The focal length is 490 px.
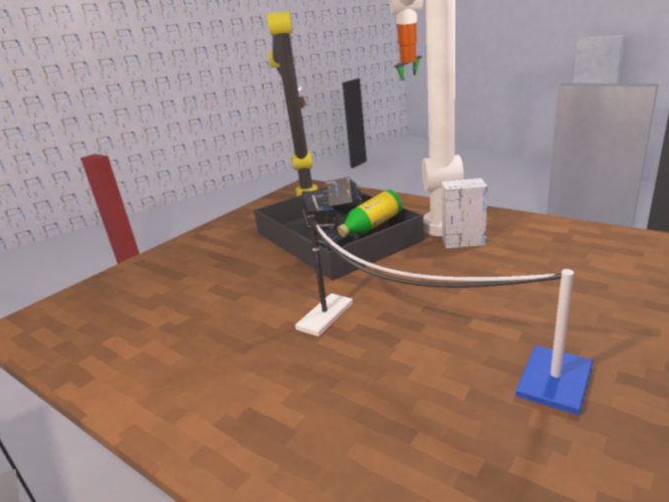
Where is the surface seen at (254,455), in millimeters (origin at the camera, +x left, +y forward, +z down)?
(118, 734, 303)

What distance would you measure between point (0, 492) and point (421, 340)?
1.177 meters

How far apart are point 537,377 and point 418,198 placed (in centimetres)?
89.8

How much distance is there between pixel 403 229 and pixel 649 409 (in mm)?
684

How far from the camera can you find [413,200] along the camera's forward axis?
1.582 meters

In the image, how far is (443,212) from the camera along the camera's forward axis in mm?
1252

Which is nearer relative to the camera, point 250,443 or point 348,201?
point 250,443

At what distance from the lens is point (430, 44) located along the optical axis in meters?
1.132

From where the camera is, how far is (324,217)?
1.346 metres

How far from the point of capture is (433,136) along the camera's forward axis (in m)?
1.228

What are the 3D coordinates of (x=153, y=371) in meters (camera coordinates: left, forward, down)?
(0.339, 0.945, 0.226)

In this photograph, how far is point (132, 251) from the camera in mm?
2357

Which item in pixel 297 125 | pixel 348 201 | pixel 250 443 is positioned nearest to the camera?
pixel 250 443

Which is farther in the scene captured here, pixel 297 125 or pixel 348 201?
pixel 297 125

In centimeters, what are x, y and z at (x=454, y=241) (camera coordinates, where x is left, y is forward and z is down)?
(-31.0, 124.7, -2.5)

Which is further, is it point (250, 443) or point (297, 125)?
point (297, 125)

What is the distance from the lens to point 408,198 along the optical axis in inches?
63.10

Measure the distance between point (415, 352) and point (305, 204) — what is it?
2.038 ft

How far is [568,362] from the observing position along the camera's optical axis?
0.805m

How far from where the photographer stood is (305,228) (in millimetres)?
1466

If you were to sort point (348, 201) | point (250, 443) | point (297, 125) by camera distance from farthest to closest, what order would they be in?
point (297, 125)
point (348, 201)
point (250, 443)

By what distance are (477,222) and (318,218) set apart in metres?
0.425

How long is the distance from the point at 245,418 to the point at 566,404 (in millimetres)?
505
